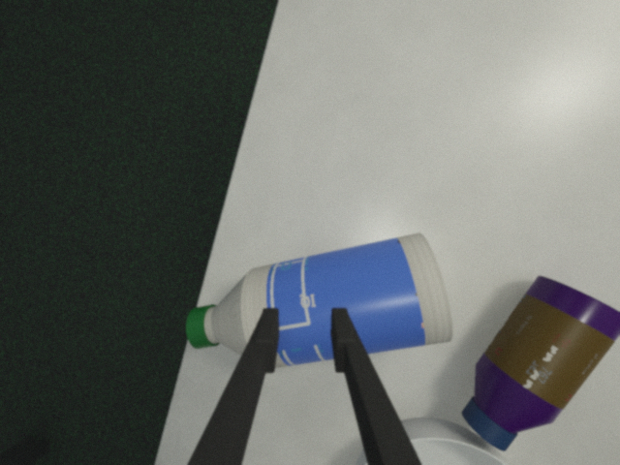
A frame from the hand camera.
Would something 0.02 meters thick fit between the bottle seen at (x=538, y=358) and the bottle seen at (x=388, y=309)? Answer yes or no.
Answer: Yes
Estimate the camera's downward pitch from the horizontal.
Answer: Approximately 81°
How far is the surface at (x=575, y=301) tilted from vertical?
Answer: Approximately 54°
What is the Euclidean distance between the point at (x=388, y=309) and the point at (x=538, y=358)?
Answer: Approximately 0.10 meters
